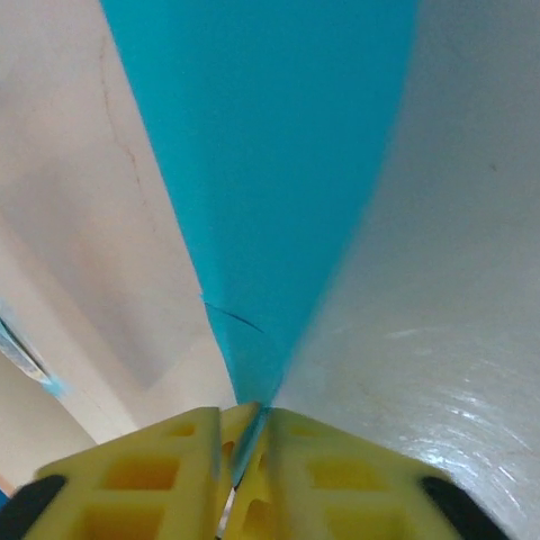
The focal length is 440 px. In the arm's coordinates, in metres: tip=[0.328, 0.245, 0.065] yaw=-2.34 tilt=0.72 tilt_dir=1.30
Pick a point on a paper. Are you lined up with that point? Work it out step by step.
Paper: pixel (273, 147)
Going straight down, the gripper lands at: (358, 286)
Offset right in the picture: about -0.030 m
Offset up in the picture: about 0.032 m
Picture right, in the arm's axes = (cos(yaw), sin(yaw)) = (cos(-2.34), sin(-2.34)) = (-0.696, -0.718)
Picture up, in the arm's axes = (-sin(yaw), cos(yaw)) = (0.718, -0.696)
Move = offset right * picture right + offset up * picture up = -0.030 * (-0.696, -0.718) + 0.032 * (0.718, -0.696) = (0.044, -0.001) m
New position = tip + move = (0.328, 0.245) + (0.044, -0.001) = (0.372, 0.244) m
Distance to move = sqrt(0.044^2 + (-0.001)^2) = 0.044 m
Lined up (within 0.02 m)? 0.044 >= 0.02, so no
